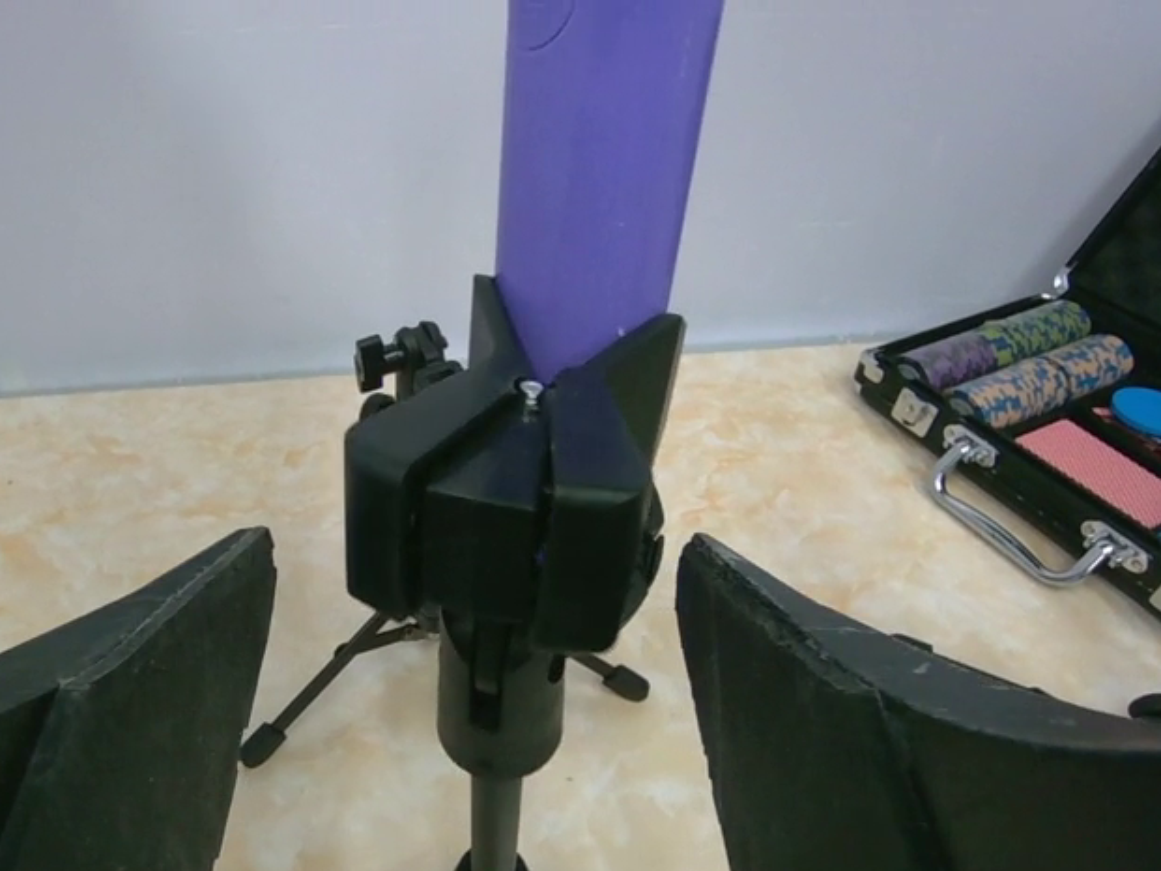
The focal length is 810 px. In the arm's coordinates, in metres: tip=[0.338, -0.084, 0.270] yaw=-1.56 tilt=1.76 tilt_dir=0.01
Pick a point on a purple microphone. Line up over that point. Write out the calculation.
Purple microphone: pixel (610, 57)
Going straight down, the gripper lands at: (467, 553)
Error right in the picture ≈ 0.022 m
Error up in the picture ≈ 0.031 m
Picture right, in the arm's axes = (cos(yaw), sin(yaw)) = (cos(-1.56), sin(-1.56)) = (0.011, -1.000)
Picture up, in the arm's axes = (-sin(yaw), cos(yaw)) = (1.000, 0.011)
Move = error right · picture right + error up · picture up = 0.022 · (0.011, -1.000) + 0.031 · (1.000, 0.011) = (0.031, -0.022) m
Target = tip + move = (0.338, -0.084) + (0.031, -0.022) = (0.369, -0.106) m
Length of the move = √(0.031² + (-0.022)²) = 0.038 m
Already lined up (within 0.02 m)? 0.038 ≥ 0.02, so no
